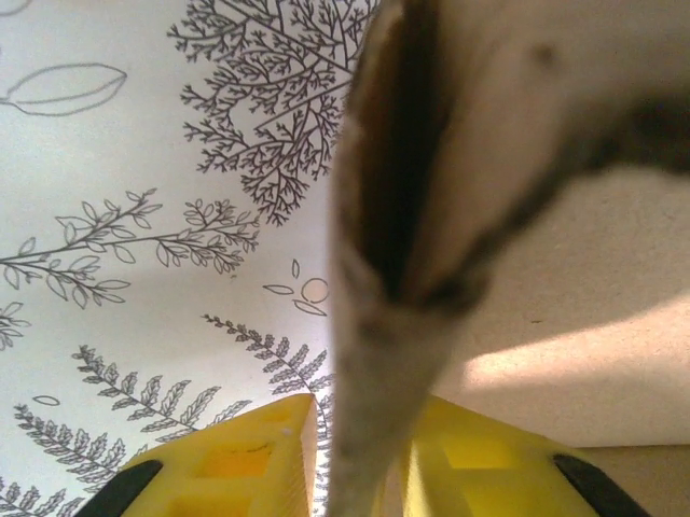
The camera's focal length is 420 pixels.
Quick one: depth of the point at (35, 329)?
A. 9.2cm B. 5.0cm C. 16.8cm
A
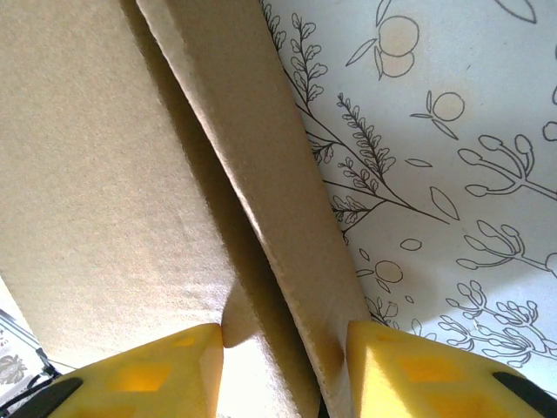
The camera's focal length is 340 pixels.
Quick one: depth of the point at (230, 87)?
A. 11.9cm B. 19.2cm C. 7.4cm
C
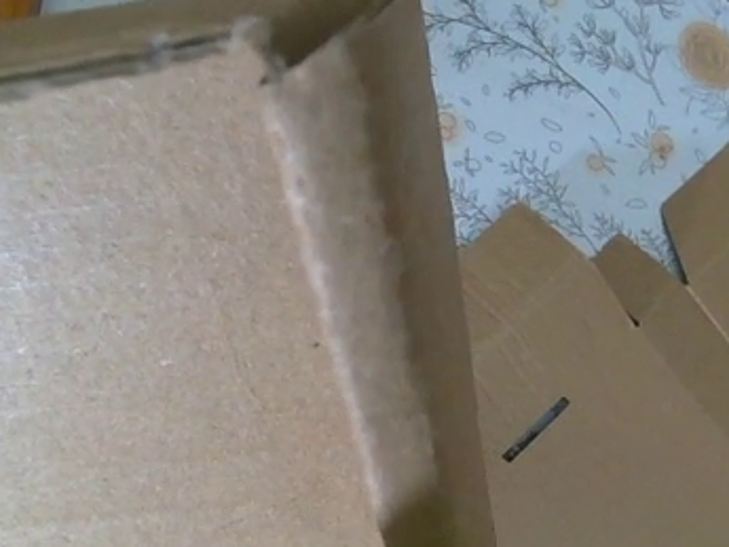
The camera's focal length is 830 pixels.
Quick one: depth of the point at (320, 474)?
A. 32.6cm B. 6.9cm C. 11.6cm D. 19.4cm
C
